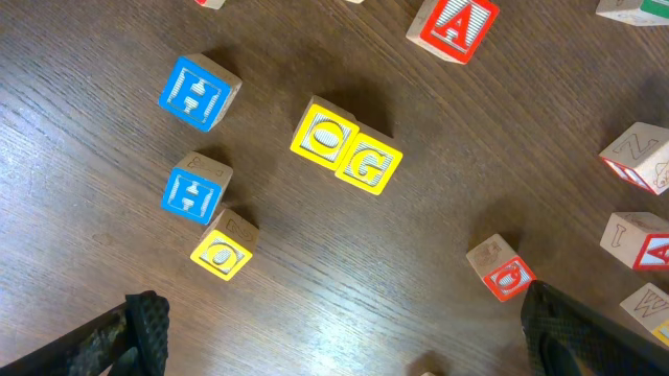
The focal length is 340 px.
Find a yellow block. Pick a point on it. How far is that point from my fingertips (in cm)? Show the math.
Where the fingertips would meet: at (331, 308), depth ≈ 9.5 cm
Yellow block: at (370, 162), depth ≈ 20.0 cm
Forward = object depth - fingertip depth = 20.0 - 9.5 = 10.5 cm
Right of the fingertips ≈ 2.2 cm
Down from the fingertips ≈ -4.9 cm
Straight-line distance = √(forward² + right² + down²) = √(10.5² + 2.2² + (-4.9)²) = 11.8 cm
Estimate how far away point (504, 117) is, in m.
0.22
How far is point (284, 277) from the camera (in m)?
0.27
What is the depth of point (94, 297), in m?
0.27
